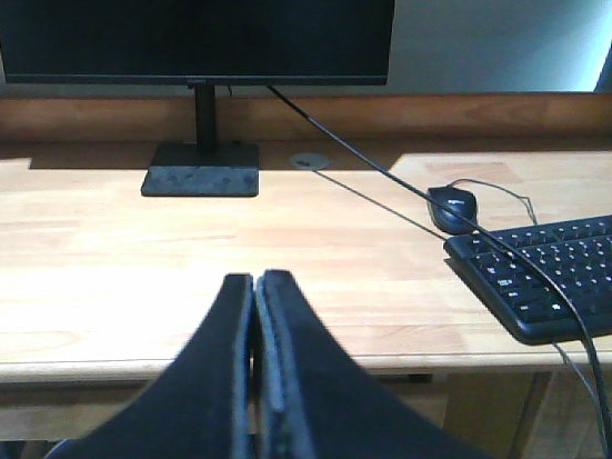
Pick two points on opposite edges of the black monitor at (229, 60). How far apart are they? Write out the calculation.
Real size: about 53.4 cm
Edge pixels: (2, 60), (388, 60)
Apparent size = 388 - 2 = 386 px
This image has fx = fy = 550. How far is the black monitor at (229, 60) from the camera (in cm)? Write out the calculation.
Depth = focal length * real size / apparent size = 550 * 53.4 / 386 = 76.1 cm
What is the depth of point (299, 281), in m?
0.63
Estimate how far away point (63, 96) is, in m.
0.96
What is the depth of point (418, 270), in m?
0.65
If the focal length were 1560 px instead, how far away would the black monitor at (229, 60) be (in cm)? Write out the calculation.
Depth = focal length * real size / apparent size = 1560 * 53.4 / 386 = 215.8 cm
